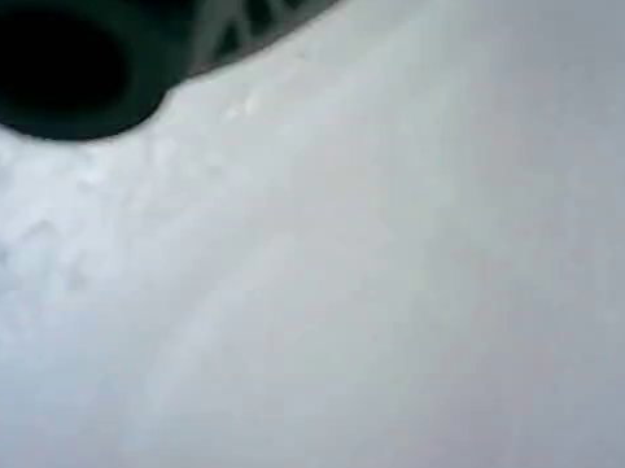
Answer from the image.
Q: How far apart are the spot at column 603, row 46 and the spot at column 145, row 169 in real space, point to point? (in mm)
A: 164 millimetres
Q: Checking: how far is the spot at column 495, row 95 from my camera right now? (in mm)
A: 203 millimetres
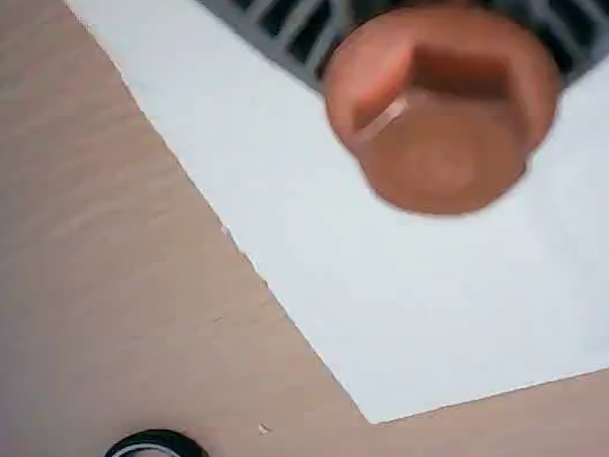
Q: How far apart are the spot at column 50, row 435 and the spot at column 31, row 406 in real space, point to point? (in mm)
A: 17 millimetres
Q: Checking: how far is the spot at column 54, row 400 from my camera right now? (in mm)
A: 246 millimetres
